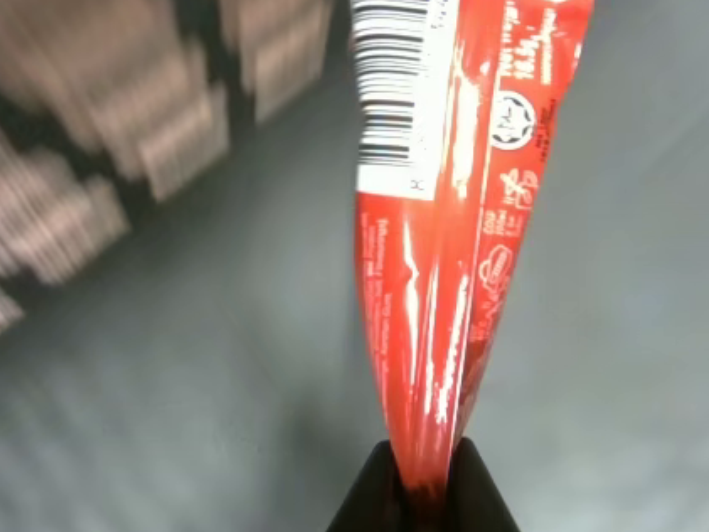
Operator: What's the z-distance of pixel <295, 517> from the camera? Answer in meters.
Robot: The camera is 0.18m from pixel <295, 517>.
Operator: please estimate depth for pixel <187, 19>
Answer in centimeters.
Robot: Somewhere near 11cm.
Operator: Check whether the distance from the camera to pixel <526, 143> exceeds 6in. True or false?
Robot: False
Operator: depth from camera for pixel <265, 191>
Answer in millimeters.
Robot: Estimated at 178mm.
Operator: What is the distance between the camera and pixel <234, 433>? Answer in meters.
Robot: It's 0.18m away.
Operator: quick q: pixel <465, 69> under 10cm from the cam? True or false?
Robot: True
